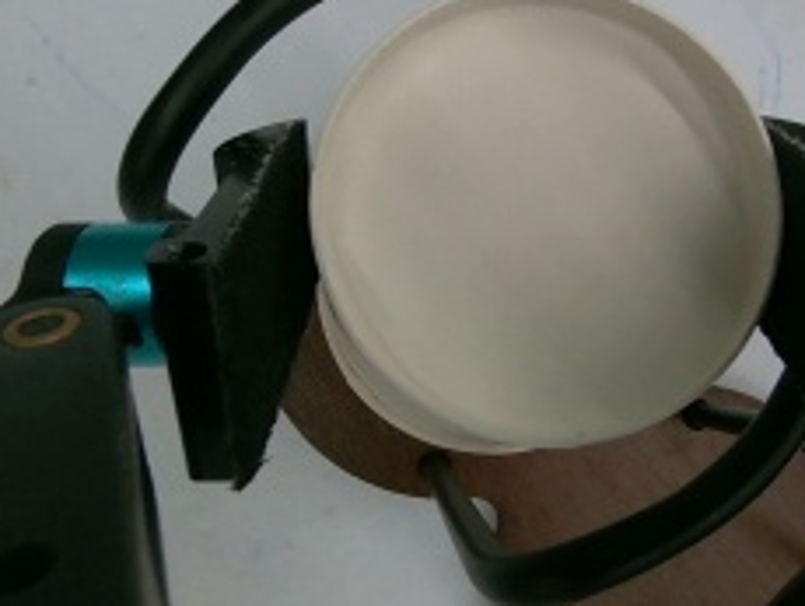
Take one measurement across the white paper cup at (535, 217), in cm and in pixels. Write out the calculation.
Physical size ≈ 5.6 cm
Endpoints: (313, 217), (778, 217)
Size in pixels = 778 - 313 = 465 px
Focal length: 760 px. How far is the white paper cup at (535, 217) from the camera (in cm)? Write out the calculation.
Depth = focal length · physical size / size in pixels = 760 · 5.6 / 465 = 9.2 cm
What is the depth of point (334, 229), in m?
0.090
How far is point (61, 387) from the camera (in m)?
0.062
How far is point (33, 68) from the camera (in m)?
0.223
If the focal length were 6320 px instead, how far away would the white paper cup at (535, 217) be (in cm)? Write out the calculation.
Depth = focal length · physical size / size in pixels = 6320 · 5.6 / 465 = 76.1 cm
